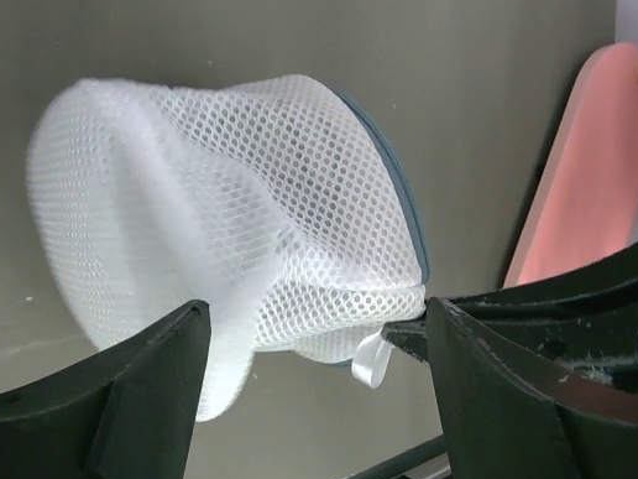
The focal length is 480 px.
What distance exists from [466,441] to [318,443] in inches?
13.05

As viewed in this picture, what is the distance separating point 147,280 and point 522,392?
16.6 cm

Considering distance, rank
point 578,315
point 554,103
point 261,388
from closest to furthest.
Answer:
point 578,315 → point 261,388 → point 554,103

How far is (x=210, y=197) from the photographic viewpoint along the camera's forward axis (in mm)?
197

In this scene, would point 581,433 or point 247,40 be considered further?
point 247,40

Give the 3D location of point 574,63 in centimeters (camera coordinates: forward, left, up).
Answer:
(54.0, -28.4, 19.6)

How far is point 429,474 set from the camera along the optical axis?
1.614 ft

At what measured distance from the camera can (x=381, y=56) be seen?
399 millimetres

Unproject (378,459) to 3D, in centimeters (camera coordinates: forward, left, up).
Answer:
(45.1, -5.6, -20.8)

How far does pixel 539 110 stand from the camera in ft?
1.696

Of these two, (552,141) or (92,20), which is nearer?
(92,20)

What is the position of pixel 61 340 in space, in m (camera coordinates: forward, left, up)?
(0.294, 0.160, -0.063)

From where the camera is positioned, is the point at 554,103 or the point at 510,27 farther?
the point at 554,103

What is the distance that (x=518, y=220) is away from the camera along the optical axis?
20.45 inches

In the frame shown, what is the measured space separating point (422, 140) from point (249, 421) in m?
0.279

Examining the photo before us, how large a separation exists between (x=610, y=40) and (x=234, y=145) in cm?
56.5

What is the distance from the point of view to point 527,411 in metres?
0.076

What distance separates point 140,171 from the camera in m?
0.201

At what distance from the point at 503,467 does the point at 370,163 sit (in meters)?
0.133

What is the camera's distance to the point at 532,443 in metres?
0.074

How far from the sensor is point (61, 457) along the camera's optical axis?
0.210ft

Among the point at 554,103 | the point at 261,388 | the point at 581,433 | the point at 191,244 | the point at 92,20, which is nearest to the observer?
the point at 581,433

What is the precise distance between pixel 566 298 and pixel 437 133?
0.971 feet
